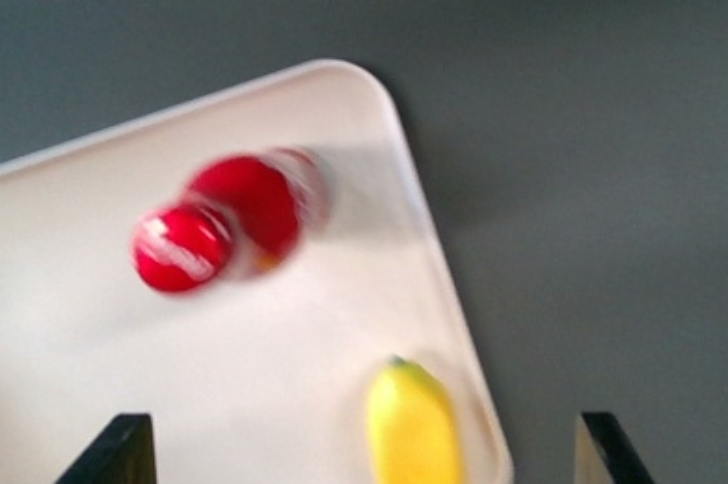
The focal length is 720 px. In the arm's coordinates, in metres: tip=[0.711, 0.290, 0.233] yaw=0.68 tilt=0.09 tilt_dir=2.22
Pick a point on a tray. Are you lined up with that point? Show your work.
Tray: pixel (79, 345)
Spot straight below the gripper: (387, 260)
Error right in the image ≈ -0.169 m
Error up in the image ≈ -0.043 m
Image right, in the arm's axes = (cos(yaw), sin(yaw)) = (cos(0.68), sin(0.68)) = (0.778, 0.629)
Image up, in the arm's axes = (-sin(yaw), cos(yaw)) = (-0.629, 0.778)
Move = error right · image right + error up · image up = -0.169 · (0.778, 0.629) + (-0.043) · (-0.629, 0.778) = (-0.104, -0.140) m
Target = tip + move = (0.711, 0.290) + (-0.104, -0.140) = (0.607, 0.150) m
Length of the move = √((-0.104)² + (-0.140)²) = 0.174 m
Lined up (within 0.02 m)? 0.174 ≥ 0.02, so no
